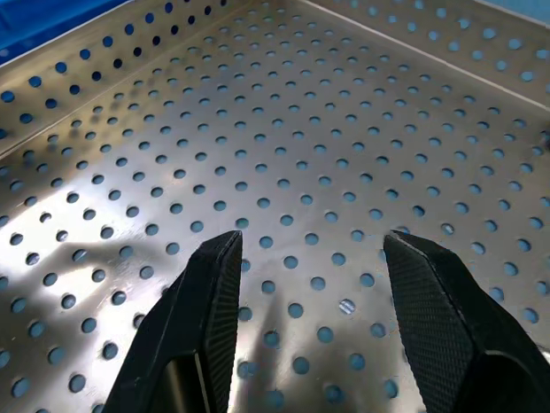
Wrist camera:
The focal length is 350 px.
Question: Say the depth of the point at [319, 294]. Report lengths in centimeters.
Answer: 14.7 cm

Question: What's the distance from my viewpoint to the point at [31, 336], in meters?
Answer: 0.140 m

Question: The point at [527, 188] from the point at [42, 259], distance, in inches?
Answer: 9.3 in

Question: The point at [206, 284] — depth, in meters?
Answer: 0.071 m

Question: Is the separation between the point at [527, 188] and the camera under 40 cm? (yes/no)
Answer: yes

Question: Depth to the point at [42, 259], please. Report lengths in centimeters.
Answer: 15.7 cm

